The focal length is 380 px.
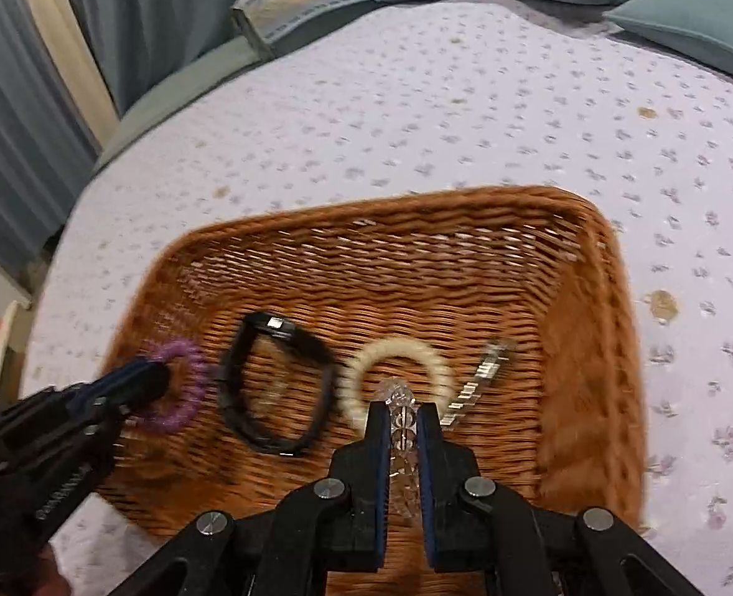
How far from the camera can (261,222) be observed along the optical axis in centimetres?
23.3

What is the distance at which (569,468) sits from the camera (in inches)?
4.71

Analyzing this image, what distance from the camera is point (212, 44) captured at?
1674mm

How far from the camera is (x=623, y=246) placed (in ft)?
0.66

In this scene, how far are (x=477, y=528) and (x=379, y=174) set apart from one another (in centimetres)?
30.3

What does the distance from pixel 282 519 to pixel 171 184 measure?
0.55m

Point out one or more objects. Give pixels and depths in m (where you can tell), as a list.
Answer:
- brown wicker basket (584, 288): 0.142 m
- black band (255, 398)
- cream bead bracelet (398, 350)
- purple coil hair tie (180, 380)
- clear bead bracelet (401, 398)
- small metal clasp (481, 374): 0.168 m

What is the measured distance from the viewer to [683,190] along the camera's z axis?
0.724ft

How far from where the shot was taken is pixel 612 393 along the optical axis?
104 millimetres

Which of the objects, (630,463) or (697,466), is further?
(697,466)

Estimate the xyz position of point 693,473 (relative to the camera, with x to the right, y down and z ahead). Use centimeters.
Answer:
(14.8, 8.0, 11.2)

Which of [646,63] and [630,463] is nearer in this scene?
[630,463]

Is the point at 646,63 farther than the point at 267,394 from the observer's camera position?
Yes

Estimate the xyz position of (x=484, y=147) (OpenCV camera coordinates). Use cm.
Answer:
(10.1, -13.4, 30.8)

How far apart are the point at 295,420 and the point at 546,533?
14.8 cm

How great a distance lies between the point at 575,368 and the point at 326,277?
15.2 cm

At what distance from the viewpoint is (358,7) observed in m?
0.83

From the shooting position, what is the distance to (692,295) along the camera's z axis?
6.45 inches
